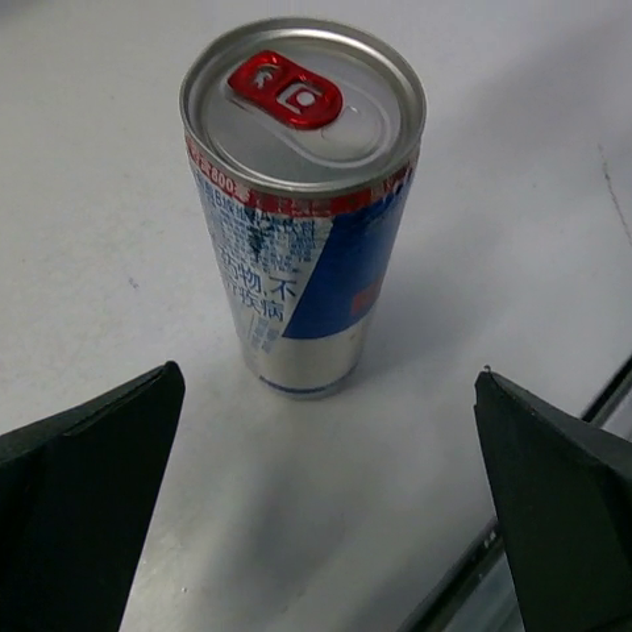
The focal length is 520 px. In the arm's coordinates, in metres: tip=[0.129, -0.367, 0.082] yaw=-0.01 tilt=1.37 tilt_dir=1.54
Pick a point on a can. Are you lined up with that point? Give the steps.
Can: at (303, 211)
Going straight down, the gripper lands at: (312, 441)
Offset right in the image ≈ -0.009 m
Offset up in the image ≈ 0.016 m
Image right, in the arm's axes = (cos(yaw), sin(yaw)) = (cos(-0.01), sin(-0.01)) = (1.000, -0.010)
Image up, in the arm's axes = (-sin(yaw), cos(yaw)) = (0.010, 1.000)
Move = offset right × image right + offset up × image up = -0.009 × (1.000, -0.010) + 0.016 × (0.010, 1.000) = (-0.009, 0.016) m
Goal = tip + move = (0.129, -0.367) + (-0.009, 0.016) = (0.120, -0.351) m
Length of the move = √((-0.009)² + 0.016²) = 0.018 m
Lined up (within 0.02 m)? 0.018 < 0.02, so yes
